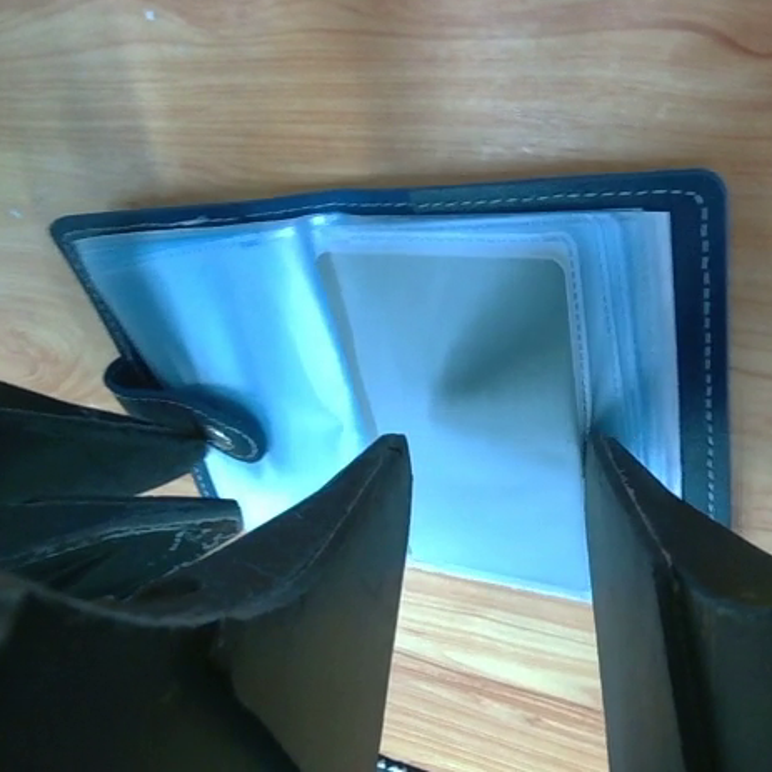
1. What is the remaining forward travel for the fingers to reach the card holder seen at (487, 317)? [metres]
0.020 metres from the fingertips.
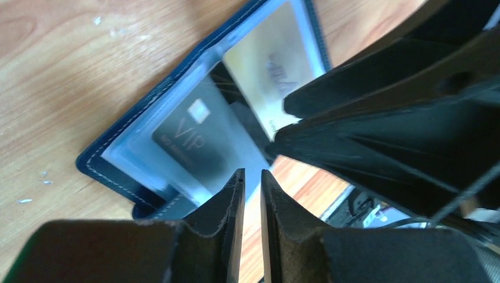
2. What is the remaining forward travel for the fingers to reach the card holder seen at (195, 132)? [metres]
0.008 metres from the fingertips.
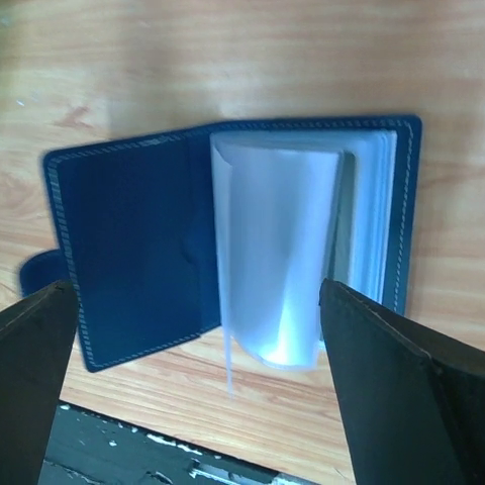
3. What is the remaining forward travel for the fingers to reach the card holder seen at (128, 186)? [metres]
0.048 metres from the fingertips.
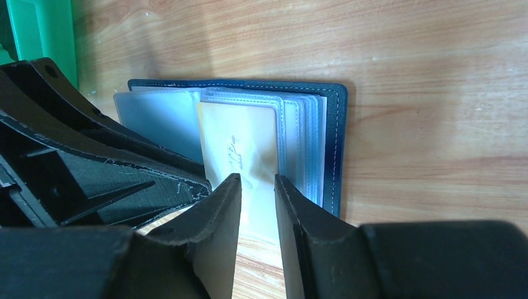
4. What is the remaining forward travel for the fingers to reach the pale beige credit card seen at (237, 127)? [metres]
0.022 metres from the fingertips.
